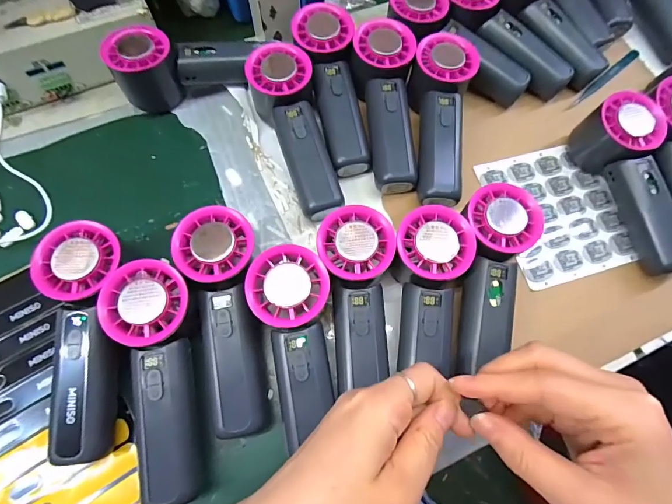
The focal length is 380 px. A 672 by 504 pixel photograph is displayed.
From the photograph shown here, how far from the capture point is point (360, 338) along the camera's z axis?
0.264m

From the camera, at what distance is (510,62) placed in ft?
1.217

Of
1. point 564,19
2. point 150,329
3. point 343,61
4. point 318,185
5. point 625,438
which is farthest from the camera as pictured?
point 564,19

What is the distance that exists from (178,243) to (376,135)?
7.46 inches

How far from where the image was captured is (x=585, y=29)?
0.390 meters

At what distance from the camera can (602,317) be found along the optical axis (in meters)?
0.314

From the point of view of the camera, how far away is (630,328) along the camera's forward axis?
1.016 feet

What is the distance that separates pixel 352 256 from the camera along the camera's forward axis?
0.272m

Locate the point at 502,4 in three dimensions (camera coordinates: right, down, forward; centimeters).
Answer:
(16.8, -24.9, 37.8)

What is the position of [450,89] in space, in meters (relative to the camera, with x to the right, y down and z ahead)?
(0.104, -0.147, 0.342)

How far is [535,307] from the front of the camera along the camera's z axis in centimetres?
31.4

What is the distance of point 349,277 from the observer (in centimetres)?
26.8

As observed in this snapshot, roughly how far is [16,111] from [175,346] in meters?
0.299

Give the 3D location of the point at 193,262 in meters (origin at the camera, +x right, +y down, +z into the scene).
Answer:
(-0.101, 0.008, 0.272)

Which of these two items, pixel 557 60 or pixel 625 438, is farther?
pixel 557 60

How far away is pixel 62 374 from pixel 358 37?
0.356m

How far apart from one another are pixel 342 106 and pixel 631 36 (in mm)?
366

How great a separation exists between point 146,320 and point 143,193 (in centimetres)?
13.8

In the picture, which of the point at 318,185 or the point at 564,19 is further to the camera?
the point at 564,19

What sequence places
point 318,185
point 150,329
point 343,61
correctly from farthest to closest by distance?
point 343,61 > point 318,185 > point 150,329

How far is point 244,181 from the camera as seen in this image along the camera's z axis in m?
0.349

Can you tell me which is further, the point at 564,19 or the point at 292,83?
the point at 564,19

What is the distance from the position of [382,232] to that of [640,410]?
176 mm
